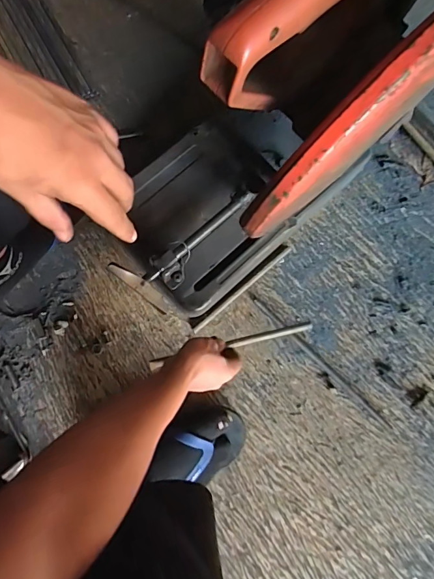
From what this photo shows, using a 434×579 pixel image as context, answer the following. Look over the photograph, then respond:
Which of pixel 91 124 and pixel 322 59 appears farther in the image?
pixel 322 59

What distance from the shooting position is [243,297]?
0.717m

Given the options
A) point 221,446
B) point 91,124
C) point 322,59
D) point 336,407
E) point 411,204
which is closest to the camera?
point 91,124

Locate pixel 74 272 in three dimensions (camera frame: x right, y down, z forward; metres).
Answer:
(-0.269, -0.034, 0.673)

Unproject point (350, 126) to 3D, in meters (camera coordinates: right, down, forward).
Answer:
(0.094, -0.124, 0.297)

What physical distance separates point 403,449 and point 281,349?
0.244m

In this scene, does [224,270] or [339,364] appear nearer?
[224,270]

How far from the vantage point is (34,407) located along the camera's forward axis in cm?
63.5

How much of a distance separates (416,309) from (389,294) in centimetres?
5.1

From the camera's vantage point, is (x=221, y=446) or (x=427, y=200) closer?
(x=221, y=446)

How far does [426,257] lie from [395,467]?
36.5 cm

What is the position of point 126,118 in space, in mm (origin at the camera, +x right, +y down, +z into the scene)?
(-186, -345, 715)

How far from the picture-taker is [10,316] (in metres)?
0.645

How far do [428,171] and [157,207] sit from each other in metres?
0.533

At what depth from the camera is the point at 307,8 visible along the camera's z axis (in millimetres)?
252

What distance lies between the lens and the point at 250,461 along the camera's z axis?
68.4 cm

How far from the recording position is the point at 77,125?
0.747 feet

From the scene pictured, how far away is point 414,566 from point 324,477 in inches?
6.74

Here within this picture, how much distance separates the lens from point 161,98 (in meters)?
0.706

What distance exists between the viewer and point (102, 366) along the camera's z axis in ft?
2.174

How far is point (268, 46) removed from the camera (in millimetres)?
252

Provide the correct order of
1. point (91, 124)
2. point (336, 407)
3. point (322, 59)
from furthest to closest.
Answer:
1. point (336, 407)
2. point (322, 59)
3. point (91, 124)

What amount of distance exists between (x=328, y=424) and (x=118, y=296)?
0.415 m
